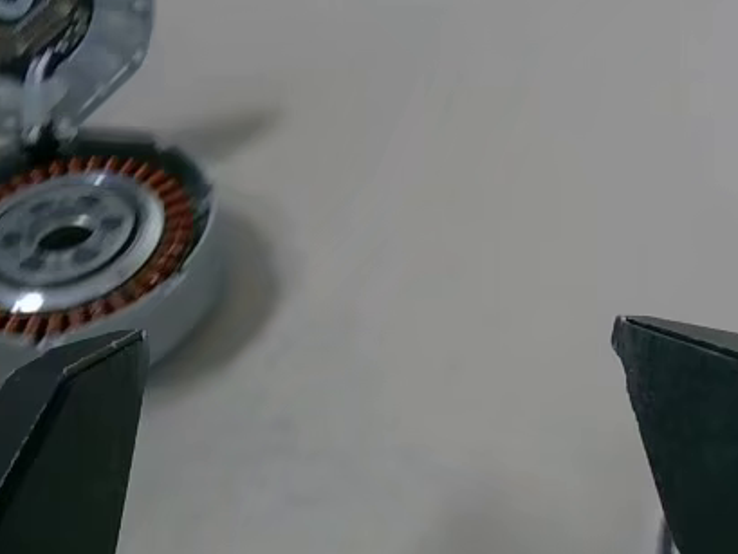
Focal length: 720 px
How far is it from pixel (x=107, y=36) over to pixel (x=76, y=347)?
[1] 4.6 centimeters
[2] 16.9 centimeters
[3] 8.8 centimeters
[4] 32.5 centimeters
2

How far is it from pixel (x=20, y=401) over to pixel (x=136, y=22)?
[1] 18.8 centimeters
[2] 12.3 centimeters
1

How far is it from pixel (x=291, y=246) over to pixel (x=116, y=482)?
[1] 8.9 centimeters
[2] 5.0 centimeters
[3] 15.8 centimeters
3

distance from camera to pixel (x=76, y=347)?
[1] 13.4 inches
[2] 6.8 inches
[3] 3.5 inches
3

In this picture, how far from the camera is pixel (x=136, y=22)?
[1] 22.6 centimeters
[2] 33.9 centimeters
1

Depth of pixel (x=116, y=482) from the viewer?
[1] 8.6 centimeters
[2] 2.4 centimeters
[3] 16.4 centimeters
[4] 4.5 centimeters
1

